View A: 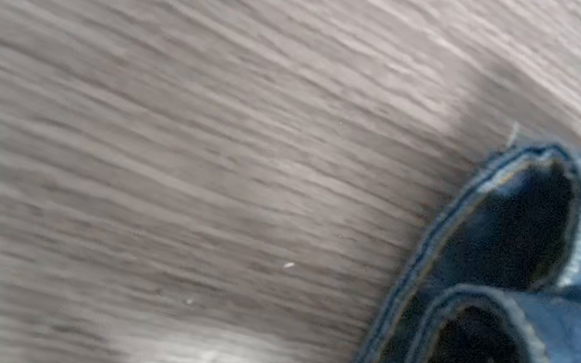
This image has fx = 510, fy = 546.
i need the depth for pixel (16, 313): The depth is 88 millimetres.
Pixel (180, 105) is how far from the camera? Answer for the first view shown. Maybe 97 millimetres.
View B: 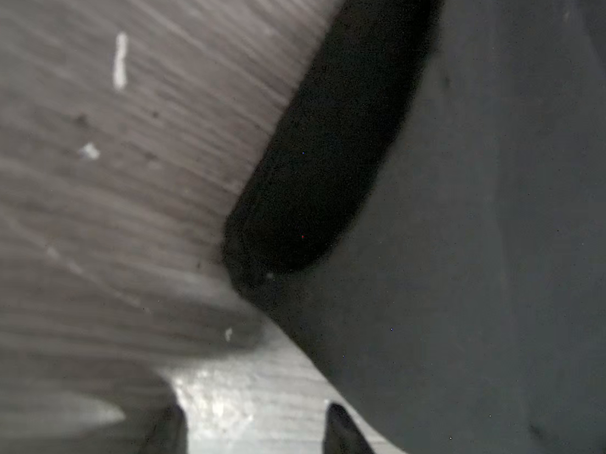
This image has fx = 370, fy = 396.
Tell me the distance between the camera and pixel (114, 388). Depth: 80 millimetres.
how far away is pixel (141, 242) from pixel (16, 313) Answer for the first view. Best guess: 26 millimetres.
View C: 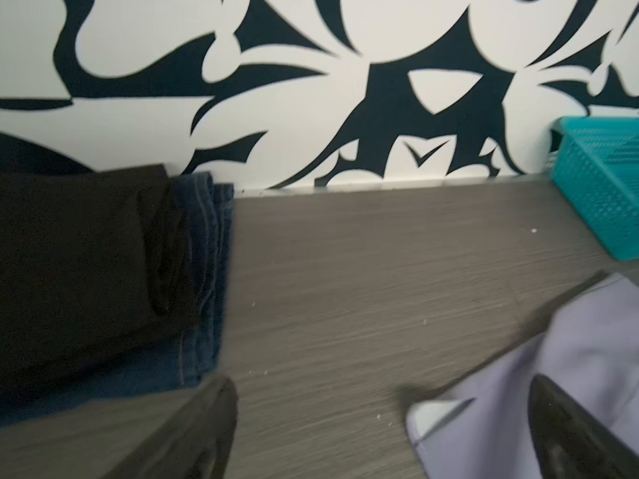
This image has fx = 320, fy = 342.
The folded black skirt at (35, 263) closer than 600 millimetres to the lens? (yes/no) Yes.
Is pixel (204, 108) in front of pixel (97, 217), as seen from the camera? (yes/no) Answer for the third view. No.
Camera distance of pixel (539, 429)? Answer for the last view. 82 millimetres.
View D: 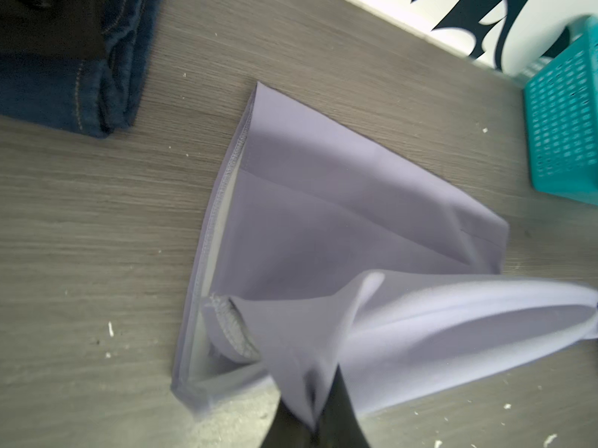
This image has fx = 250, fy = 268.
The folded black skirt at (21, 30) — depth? About 143 millimetres from the camera.
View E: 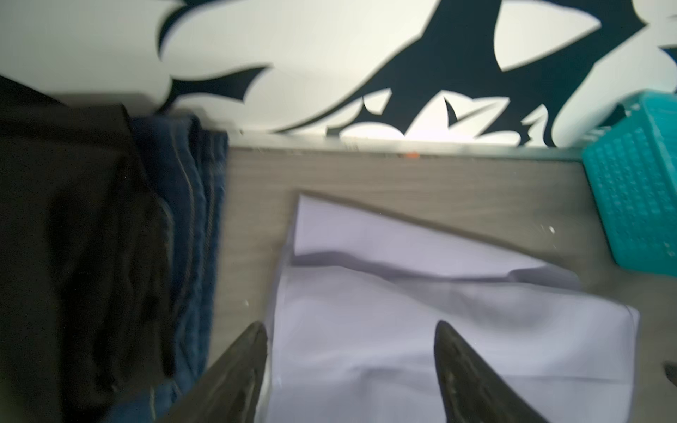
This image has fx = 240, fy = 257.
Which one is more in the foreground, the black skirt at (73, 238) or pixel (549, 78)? Should be the black skirt at (73, 238).
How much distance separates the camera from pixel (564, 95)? Maybe 312 millimetres.
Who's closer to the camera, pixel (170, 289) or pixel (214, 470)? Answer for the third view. It looks like pixel (214, 470) is nearer.
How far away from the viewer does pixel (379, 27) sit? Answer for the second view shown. The depth is 99 millimetres.
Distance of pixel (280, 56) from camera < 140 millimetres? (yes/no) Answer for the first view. Yes.
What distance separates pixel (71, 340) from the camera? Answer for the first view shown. About 93 millimetres.
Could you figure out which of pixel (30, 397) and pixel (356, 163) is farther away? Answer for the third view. Pixel (356, 163) is farther.
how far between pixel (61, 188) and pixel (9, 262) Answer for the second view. approx 16 millimetres
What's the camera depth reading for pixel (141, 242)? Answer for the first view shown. Around 97 millimetres.
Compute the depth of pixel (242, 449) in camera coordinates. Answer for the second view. Roughly 108 millimetres.
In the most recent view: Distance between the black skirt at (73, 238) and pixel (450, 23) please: Approximately 314 millimetres.
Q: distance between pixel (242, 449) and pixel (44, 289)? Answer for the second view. Somewhere around 72 millimetres.
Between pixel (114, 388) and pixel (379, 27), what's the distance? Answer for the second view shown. Straight line: 106 millimetres.
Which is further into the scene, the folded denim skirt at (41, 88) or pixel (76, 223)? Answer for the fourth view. Pixel (76, 223) is farther.
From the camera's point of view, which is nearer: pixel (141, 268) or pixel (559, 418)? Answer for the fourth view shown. Pixel (141, 268), by the look of it.
